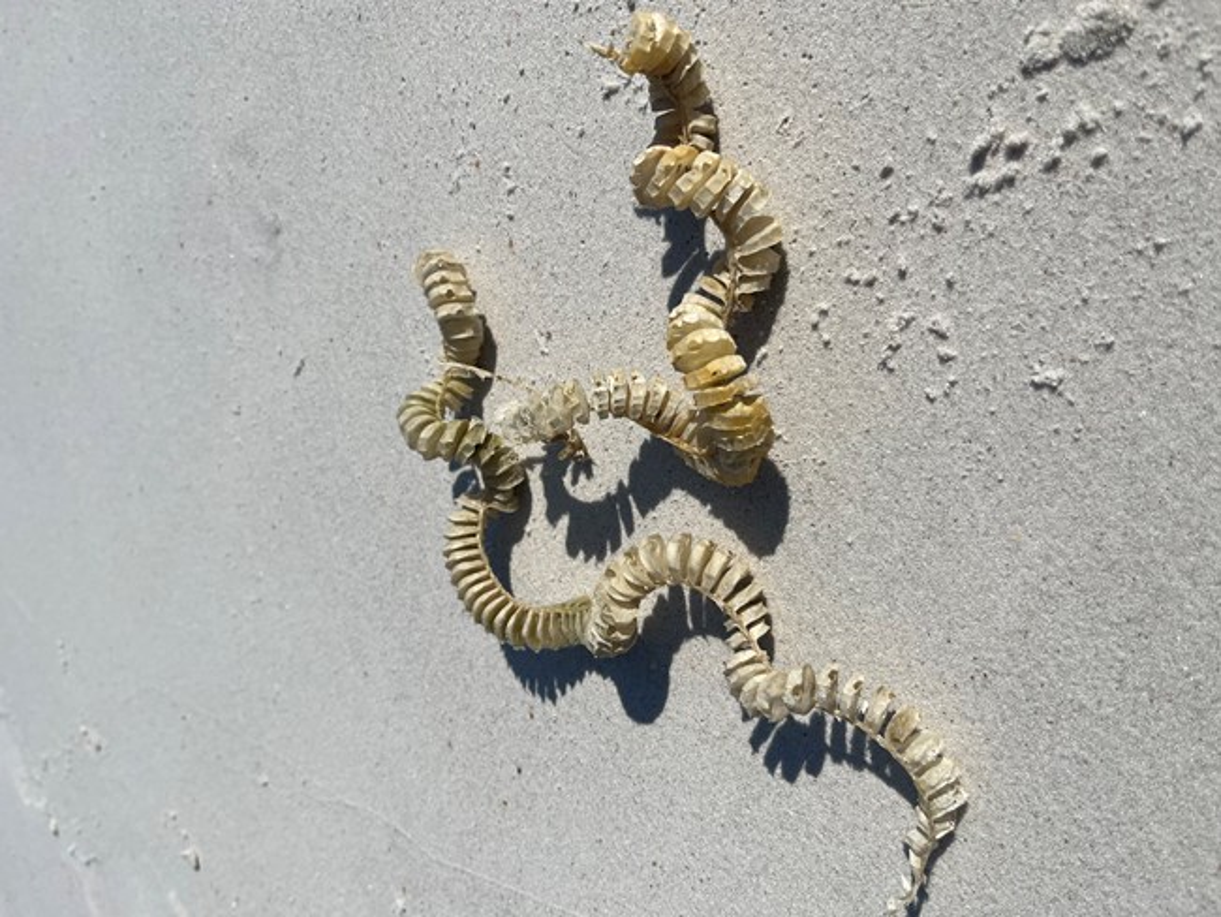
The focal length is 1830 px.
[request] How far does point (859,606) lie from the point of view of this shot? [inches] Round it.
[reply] Point (859,606) is at a depth of 30 in.
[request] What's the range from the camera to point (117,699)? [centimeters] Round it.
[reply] From where the picture was taken, point (117,699) is about 104 cm away.
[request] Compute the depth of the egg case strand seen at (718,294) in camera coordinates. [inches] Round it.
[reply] Measured from the camera, the egg case strand seen at (718,294) is 30 in away.
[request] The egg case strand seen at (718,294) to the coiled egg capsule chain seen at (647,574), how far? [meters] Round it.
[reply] A straight line from the egg case strand seen at (718,294) to the coiled egg capsule chain seen at (647,574) would be 0.12 m long.
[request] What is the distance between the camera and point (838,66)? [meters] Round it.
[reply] Point (838,66) lies at roughly 0.75 m from the camera.
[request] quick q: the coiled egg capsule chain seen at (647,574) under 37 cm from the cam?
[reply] no
